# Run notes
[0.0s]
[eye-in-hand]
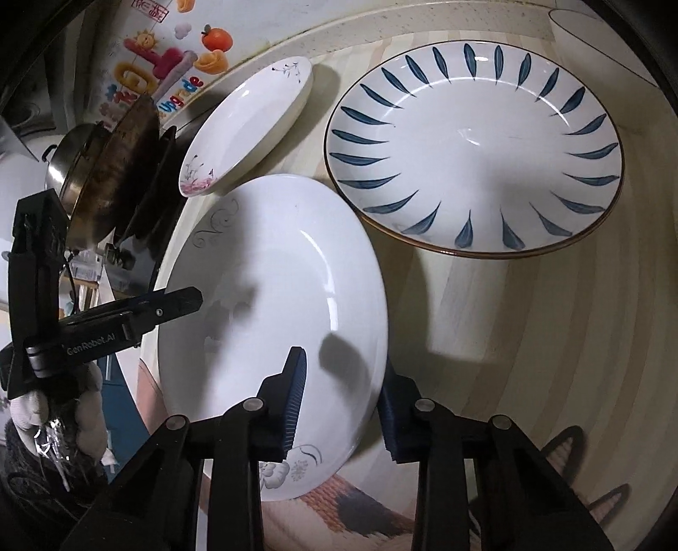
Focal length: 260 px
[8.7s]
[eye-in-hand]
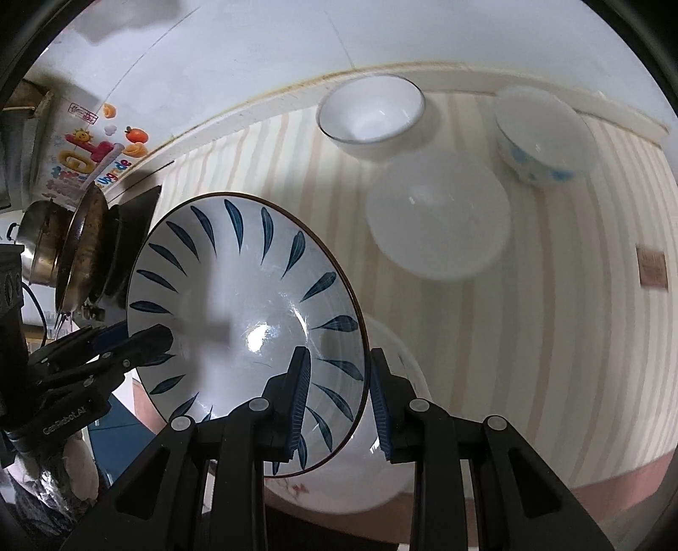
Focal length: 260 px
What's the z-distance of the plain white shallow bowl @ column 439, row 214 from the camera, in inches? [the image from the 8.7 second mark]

Roughly 8 inches

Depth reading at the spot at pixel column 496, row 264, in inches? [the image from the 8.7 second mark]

Roughly 8 inches

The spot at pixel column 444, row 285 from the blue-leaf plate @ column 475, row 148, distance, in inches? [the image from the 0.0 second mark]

Roughly 4 inches

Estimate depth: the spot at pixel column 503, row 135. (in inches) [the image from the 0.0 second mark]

Roughly 5 inches

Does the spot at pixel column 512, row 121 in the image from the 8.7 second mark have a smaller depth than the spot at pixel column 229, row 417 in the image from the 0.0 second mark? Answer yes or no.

No

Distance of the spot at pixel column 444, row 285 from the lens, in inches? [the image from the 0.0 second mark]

Roughly 5 inches

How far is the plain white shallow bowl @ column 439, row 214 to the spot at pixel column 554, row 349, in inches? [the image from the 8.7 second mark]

Roughly 7 inches

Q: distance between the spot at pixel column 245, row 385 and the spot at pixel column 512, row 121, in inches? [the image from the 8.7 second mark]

Roughly 12 inches

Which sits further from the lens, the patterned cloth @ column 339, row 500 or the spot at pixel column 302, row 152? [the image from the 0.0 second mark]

The spot at pixel column 302, row 152

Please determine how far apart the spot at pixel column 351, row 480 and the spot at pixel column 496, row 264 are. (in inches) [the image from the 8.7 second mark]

Roughly 9 inches

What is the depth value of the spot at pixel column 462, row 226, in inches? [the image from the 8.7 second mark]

Roughly 7 inches

